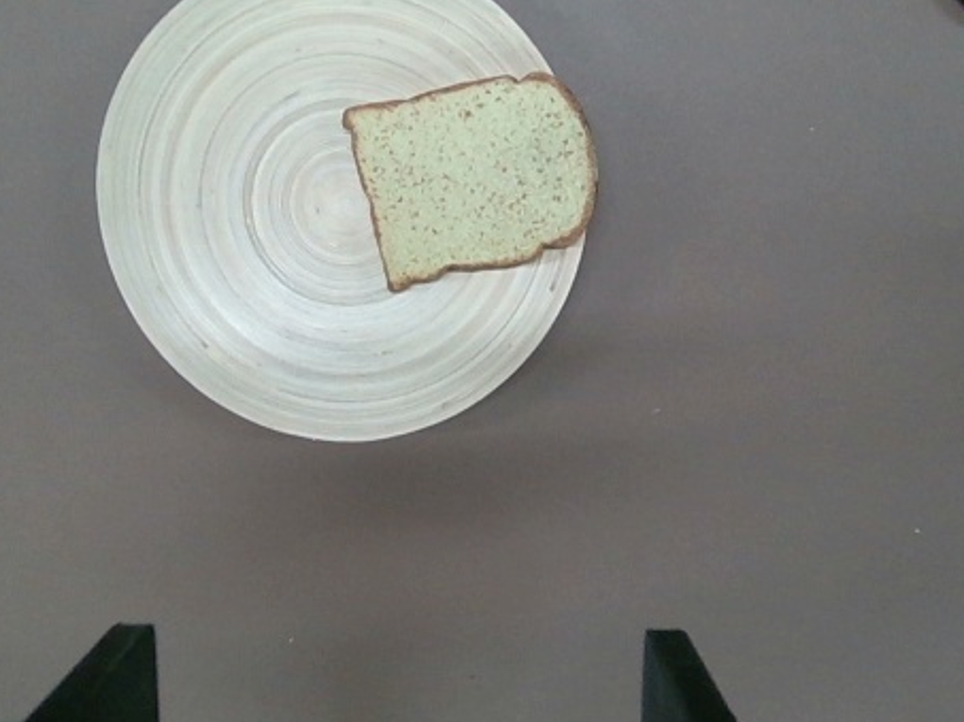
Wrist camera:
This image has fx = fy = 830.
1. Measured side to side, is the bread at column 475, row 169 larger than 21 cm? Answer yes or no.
no
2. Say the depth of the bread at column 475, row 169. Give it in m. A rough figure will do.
About 0.49 m.
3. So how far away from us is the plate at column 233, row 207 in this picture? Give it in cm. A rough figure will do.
I'd say 53 cm.
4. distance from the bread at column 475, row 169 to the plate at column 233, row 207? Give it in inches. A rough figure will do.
About 6 in.
